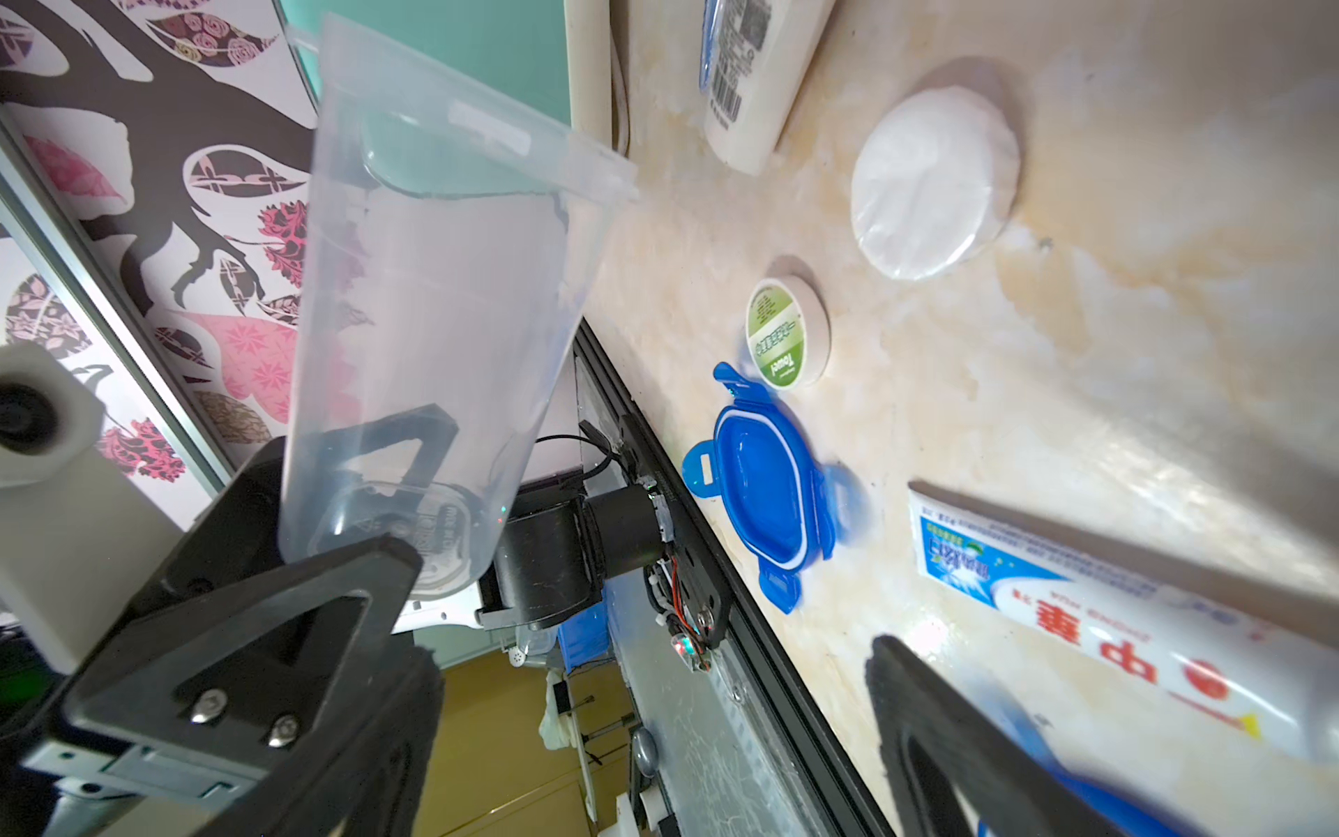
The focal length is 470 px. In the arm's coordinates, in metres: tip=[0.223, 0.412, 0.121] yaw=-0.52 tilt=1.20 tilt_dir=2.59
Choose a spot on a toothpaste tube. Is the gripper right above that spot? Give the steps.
Toothpaste tube: at (1169, 635)
Spot straight below the gripper: (995, 543)
Gap right in the picture: about 0.035 m
Gap up in the picture: about 0.009 m (measured in the arm's xy plane; from this camera angle, the point appears below the landing spot)
Picture right, in the arm's axes = (cos(yaw), sin(yaw)) = (cos(-0.52), sin(-0.52)) = (0.868, -0.497)
Picture up, in the arm's axes = (-sin(yaw), cos(yaw)) = (0.497, 0.868)
Move = gap right * picture right + gap up * picture up = 0.035 * (0.868, -0.497) + 0.009 * (0.497, 0.868) = (0.035, -0.010) m
Goal = tip + move = (0.223, 0.412) + (0.035, -0.010) = (0.258, 0.402) m
Length of the move = sqrt(0.035^2 + (-0.010)^2) = 0.036 m
Lined up (within 0.02 m)? 0.036 >= 0.02, so no
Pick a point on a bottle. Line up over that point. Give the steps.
Bottle: at (764, 42)
Spot straight below the gripper: (995, 543)
Gap right in the picture: about -0.096 m
Gap up in the picture: about 0.121 m
Picture right, in the arm's axes = (cos(yaw), sin(yaw)) = (cos(-0.52), sin(-0.52)) = (0.868, -0.497)
Picture up, in the arm's axes = (-sin(yaw), cos(yaw)) = (0.497, 0.868)
Move = gap right * picture right + gap up * picture up = -0.096 * (0.868, -0.497) + 0.121 * (0.497, 0.868) = (-0.023, 0.153) m
Goal = tip + move = (0.223, 0.412) + (-0.023, 0.153) = (0.200, 0.565) m
Length of the move = sqrt((-0.023)^2 + 0.153^2) = 0.155 m
Already lined up (within 0.02 m)? 0.155 >= 0.02, so no
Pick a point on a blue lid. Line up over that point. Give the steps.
Blue lid: at (755, 469)
Spot straight below the gripper: (995, 543)
Gap right in the picture: about -0.126 m
Gap up in the picture: about -0.054 m (measured in the arm's xy plane; from this camera angle, the point appears above the landing spot)
Picture right, in the arm's axes = (cos(yaw), sin(yaw)) = (cos(-0.52), sin(-0.52)) = (0.868, -0.497)
Picture up, in the arm's axes = (-sin(yaw), cos(yaw)) = (0.497, 0.868)
Move = gap right * picture right + gap up * picture up = -0.126 * (0.868, -0.497) + (-0.054) * (0.497, 0.868) = (-0.136, 0.016) m
Goal = tip + move = (0.223, 0.412) + (-0.136, 0.016) = (0.087, 0.428) m
Length of the move = sqrt((-0.136)^2 + 0.016^2) = 0.137 m
Already lined up (within 0.02 m)? 0.137 >= 0.02, so no
